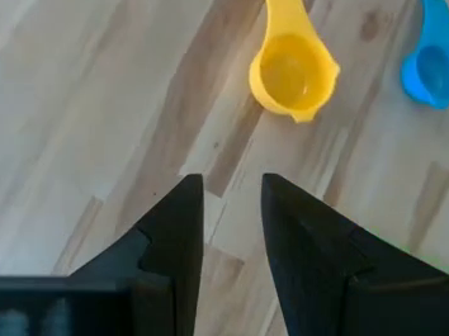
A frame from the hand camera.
Judged from the camera's view, is the sentence 'the yellow cup is not on the gripper's right' true or false?
False.

After exchanging the two side halves of this picture, would the right half contain the yellow cup?
No.

From the camera's view, does the handle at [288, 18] add to the count of things on the gripper's left side?
No.

